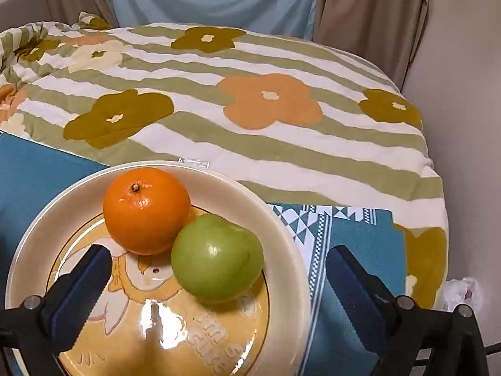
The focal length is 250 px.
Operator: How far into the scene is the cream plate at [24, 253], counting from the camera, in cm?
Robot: Roughly 13.9 cm.
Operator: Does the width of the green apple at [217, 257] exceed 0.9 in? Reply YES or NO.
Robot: YES.
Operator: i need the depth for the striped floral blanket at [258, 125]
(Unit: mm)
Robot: Roughly 577 mm.
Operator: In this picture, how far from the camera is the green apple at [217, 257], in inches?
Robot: Roughly 5.0 in.
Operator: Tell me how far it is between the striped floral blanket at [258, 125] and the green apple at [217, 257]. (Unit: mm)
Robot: Roughly 487 mm.
